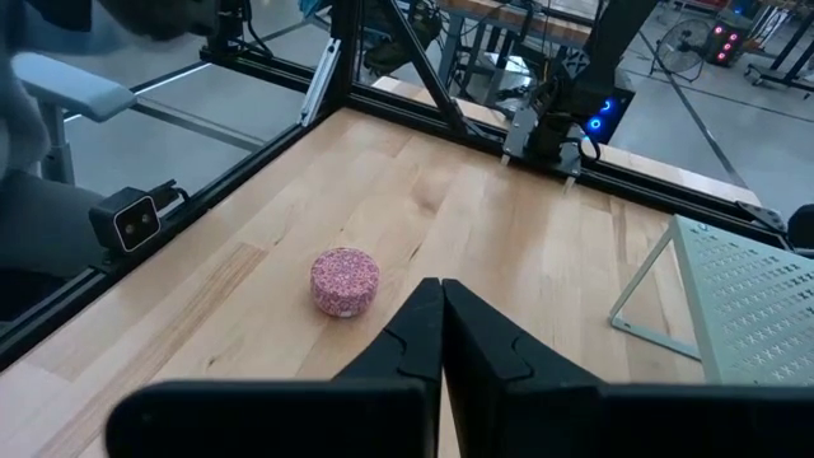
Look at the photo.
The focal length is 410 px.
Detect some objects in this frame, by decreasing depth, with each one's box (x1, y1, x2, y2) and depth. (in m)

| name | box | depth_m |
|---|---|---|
| black fan | [650, 19, 711, 81] | 4.588 |
| black camera | [89, 187, 162, 254] | 0.367 |
| light green metal rack | [609, 216, 814, 385] | 0.297 |

